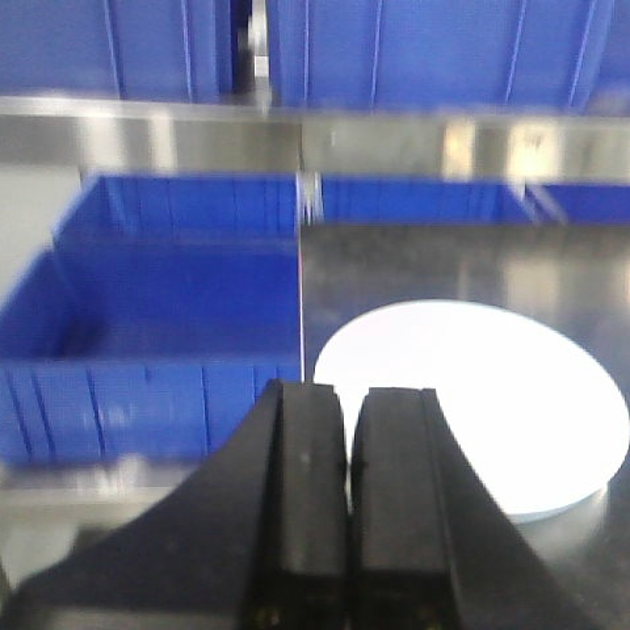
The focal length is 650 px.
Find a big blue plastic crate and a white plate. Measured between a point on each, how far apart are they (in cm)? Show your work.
Big blue plastic crate: at (357, 53), depth ≈ 60.0 cm
White plate: at (536, 414), depth ≈ 39.6 cm
Gap across the image ≈ 31.1 cm
Depth gap = 60.0 - 39.6 = 20.4 cm
Straight-line distance = sqrt(gap across the image^2 + depth gap^2) = sqrt(31.1^2 + 20.4^2) = 37.2 cm
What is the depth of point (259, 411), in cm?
10.5
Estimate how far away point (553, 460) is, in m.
0.361
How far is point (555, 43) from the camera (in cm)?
60.5
